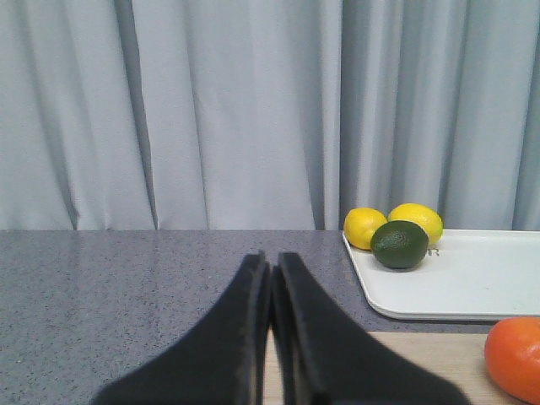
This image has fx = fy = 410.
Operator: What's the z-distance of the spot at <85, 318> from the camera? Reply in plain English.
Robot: The spot at <85, 318> has a depth from the camera of 460 mm.
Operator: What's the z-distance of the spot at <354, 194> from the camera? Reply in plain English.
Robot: The spot at <354, 194> has a depth from the camera of 746 mm.
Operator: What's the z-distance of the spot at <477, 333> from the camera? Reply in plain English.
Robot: The spot at <477, 333> has a depth from the camera of 436 mm.
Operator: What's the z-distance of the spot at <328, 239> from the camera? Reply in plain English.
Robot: The spot at <328, 239> has a depth from the camera of 696 mm.
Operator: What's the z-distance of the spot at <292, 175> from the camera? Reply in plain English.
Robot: The spot at <292, 175> has a depth from the camera of 714 mm.
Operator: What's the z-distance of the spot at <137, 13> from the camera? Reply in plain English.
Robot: The spot at <137, 13> has a depth from the camera of 625 mm.
